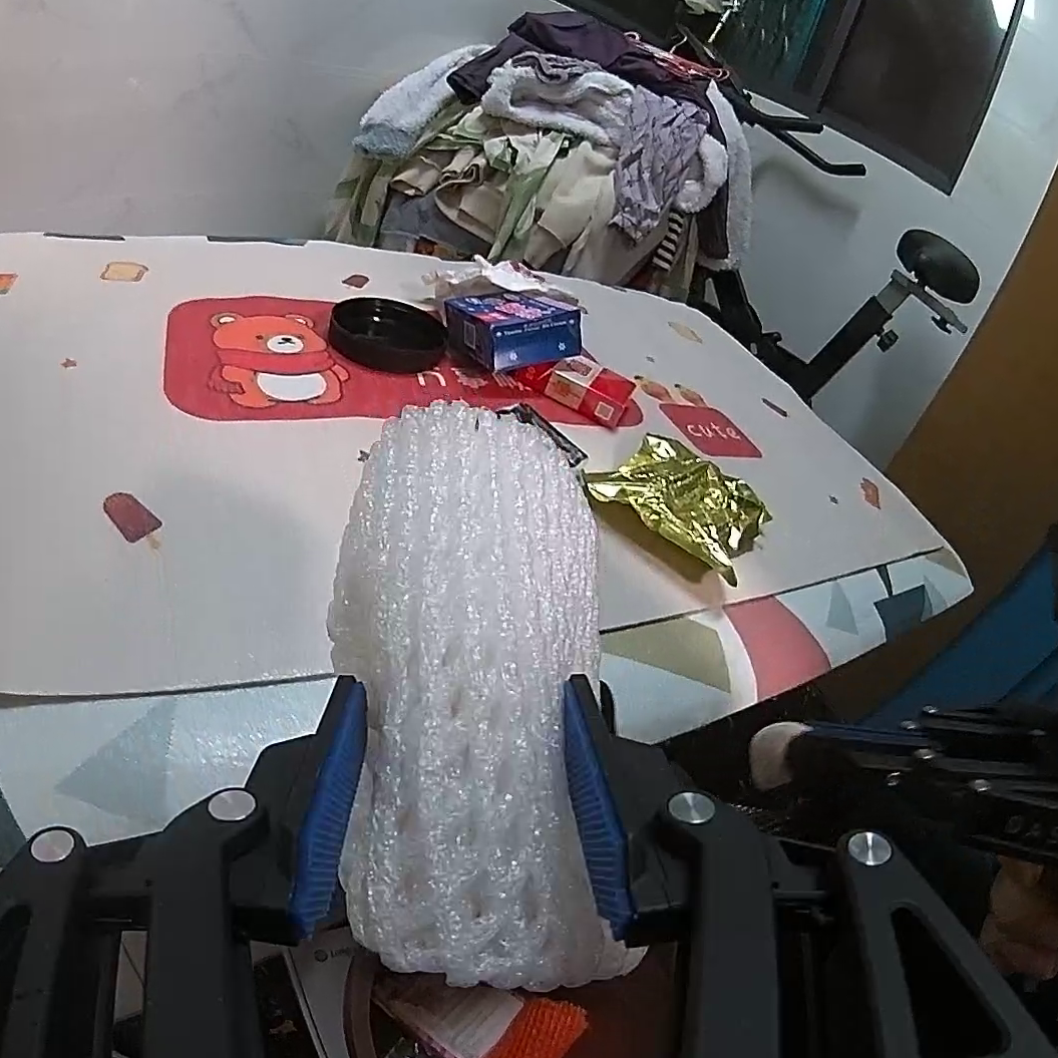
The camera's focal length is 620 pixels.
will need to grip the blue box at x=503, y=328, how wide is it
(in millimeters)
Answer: ~104 millimeters
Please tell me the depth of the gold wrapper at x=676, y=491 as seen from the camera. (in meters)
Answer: ~0.386 meters
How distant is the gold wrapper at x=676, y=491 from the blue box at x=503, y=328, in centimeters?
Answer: ~16.8 centimeters
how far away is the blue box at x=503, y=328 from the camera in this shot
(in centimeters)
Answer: ~42.8 centimeters
